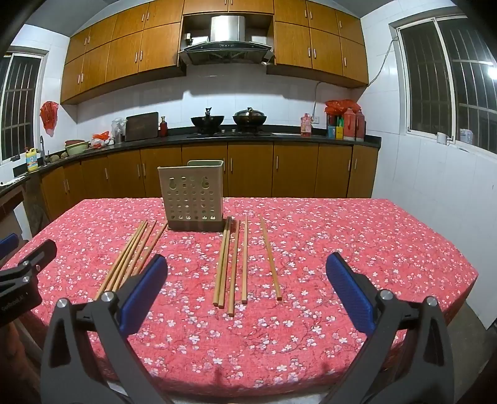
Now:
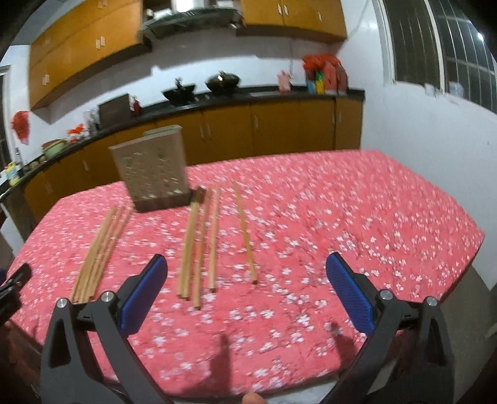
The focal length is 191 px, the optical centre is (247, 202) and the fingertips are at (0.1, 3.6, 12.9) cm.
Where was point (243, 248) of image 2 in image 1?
[269, 272]
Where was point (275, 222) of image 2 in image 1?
[296, 255]
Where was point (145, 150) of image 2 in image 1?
[192, 177]
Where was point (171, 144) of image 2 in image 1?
[215, 176]
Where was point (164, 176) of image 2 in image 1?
[203, 203]
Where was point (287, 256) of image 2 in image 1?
[305, 281]
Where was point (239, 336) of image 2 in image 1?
[265, 339]
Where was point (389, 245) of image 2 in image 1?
[388, 279]
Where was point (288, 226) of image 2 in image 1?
[306, 259]
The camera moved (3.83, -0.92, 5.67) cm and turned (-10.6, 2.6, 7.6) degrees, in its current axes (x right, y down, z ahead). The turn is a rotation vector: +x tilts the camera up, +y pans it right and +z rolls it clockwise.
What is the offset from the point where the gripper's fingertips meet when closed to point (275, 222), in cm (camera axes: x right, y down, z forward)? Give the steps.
In image 1: (296, 255)
Lens distortion: too large to triangulate
Depth ≈ 28.8 cm
Right of the camera = (x − centre x) × depth / focal length = (275 − 247) × 28.8 / 191 = 4.2 cm
Down from the camera = (y − centre y) × depth / focal length = (222 − 202) × 28.8 / 191 = 3.0 cm
From the fingertips = (right, down, depth) − fingertips = (4.2, 3.0, 28.8) − (0.1, 3.6, 12.9) = (4.1, -0.6, 15.9) cm
Would the fingertips close on that exact spot? no
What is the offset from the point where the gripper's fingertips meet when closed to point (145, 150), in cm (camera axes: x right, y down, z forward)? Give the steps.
In image 1: (192, 177)
Lens distortion: too large to triangulate
Depth ≈ 28.5 cm
Right of the camera ≈ -17.4 cm
Down from the camera ≈ -8.9 cm
From the fingertips = (right, down, depth) − fingertips = (-17.4, -8.9, 28.5) − (0.1, 3.6, 12.9) = (-17.5, -12.5, 15.6) cm
Would the fingertips close on that exact spot? no
